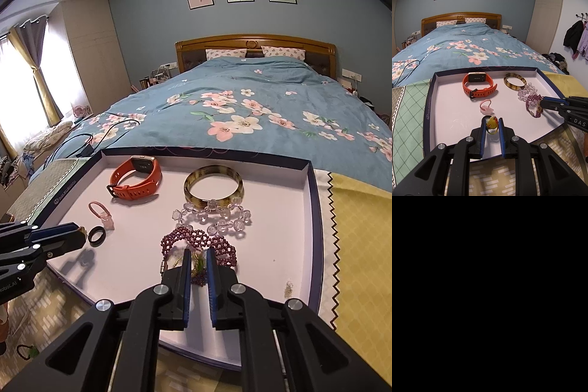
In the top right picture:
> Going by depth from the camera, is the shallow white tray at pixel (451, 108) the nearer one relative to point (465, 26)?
Yes.
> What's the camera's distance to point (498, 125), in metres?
0.112 m.
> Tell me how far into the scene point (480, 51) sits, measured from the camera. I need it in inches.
21.0 in.
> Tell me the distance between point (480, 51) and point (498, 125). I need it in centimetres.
53.9 cm.
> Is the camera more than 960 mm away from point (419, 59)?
No.
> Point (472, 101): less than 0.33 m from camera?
Yes.
